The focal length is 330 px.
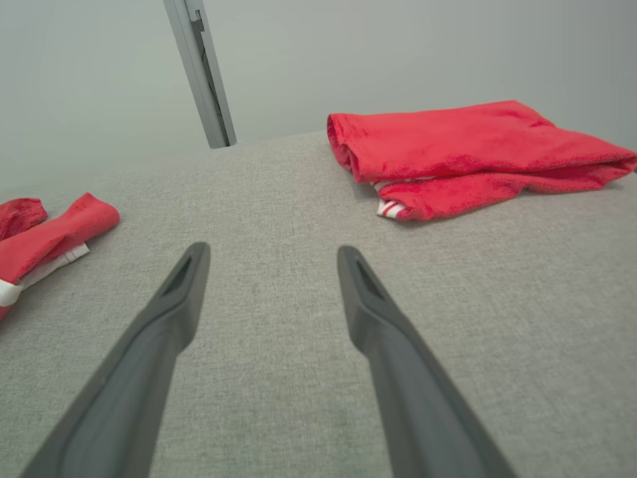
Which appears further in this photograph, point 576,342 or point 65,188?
point 65,188

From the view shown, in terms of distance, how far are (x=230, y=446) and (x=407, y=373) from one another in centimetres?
11.6

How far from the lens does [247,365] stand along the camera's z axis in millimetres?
170

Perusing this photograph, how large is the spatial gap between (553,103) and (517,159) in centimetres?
59.8

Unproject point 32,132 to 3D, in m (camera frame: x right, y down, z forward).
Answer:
(-0.612, -0.230, 0.603)

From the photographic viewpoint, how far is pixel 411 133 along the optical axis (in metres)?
0.298

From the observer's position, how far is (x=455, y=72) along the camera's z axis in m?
0.654

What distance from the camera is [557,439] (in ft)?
0.469

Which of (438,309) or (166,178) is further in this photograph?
(166,178)

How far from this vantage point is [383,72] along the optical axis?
63.8 cm

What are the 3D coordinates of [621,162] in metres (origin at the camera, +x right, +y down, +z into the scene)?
(0.231, -0.058, 0.267)

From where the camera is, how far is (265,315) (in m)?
0.191

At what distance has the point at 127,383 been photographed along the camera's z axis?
0.056m

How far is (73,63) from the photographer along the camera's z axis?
1.773 feet

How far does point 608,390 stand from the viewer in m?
0.156

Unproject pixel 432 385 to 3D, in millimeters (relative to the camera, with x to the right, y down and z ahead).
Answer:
(22, 29, 67)

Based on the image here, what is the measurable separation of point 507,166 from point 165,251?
0.891 feet

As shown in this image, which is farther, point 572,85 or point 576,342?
point 572,85

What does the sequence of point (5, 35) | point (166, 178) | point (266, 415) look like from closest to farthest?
point (266, 415), point (166, 178), point (5, 35)

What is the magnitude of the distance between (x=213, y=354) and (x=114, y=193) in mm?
246

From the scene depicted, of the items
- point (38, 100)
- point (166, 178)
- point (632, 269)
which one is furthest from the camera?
point (38, 100)

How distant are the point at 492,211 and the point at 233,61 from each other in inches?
21.34

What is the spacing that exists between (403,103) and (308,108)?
19.4cm
